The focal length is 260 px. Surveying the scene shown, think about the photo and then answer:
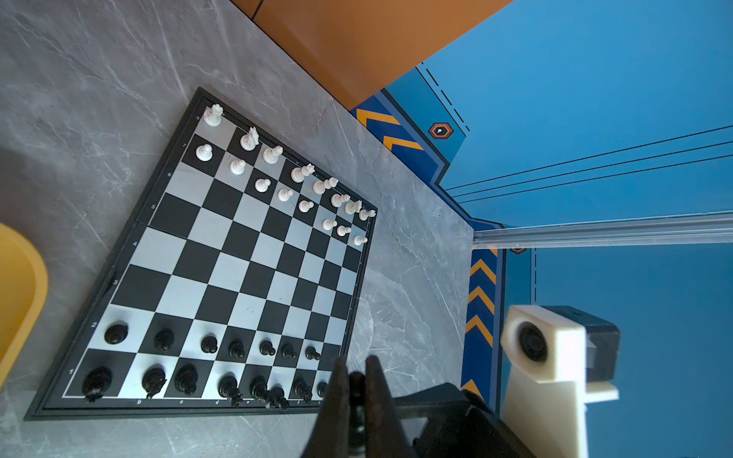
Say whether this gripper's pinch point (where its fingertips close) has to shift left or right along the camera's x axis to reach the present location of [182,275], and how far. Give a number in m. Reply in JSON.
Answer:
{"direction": "left", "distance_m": 0.185}

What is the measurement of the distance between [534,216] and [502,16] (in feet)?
1.731

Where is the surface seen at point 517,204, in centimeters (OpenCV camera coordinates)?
(40.8, -4.8, 65.5)

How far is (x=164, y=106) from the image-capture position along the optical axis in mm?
292

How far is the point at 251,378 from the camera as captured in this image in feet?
1.018

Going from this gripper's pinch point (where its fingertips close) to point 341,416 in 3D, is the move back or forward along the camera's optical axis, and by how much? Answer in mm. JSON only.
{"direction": "back", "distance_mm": 28}

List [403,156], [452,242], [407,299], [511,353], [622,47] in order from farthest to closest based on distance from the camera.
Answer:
[452,242] > [403,156] > [407,299] > [622,47] > [511,353]

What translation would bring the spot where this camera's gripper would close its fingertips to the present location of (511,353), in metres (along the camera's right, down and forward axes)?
(0.091, 0.020, 0.056)

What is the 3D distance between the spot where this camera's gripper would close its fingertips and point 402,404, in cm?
8.5

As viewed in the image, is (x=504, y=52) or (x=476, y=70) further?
(x=476, y=70)

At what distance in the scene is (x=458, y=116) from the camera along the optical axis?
0.458 meters

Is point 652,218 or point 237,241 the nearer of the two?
point 237,241

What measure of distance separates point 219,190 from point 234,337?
16.3 cm

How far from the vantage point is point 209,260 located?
0.292 meters

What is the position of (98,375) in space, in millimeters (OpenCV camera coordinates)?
(-224, 123, 222)

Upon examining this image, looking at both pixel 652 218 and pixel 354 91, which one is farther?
pixel 652 218

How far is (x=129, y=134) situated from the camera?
0.885ft

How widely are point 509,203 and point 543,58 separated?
389 millimetres

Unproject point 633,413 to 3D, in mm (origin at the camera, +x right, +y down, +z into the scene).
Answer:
(545, 348, 508)

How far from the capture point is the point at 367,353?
467 mm

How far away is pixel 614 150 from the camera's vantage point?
44.0 cm

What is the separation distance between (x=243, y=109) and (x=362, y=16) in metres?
0.202

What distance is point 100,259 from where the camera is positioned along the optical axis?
24.6cm

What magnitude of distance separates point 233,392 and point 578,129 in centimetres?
60.6

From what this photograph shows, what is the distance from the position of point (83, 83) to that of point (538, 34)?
50.4cm

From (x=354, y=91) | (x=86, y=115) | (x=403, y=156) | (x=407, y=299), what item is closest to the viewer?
(x=86, y=115)

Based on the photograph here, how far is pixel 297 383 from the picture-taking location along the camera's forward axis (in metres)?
0.347
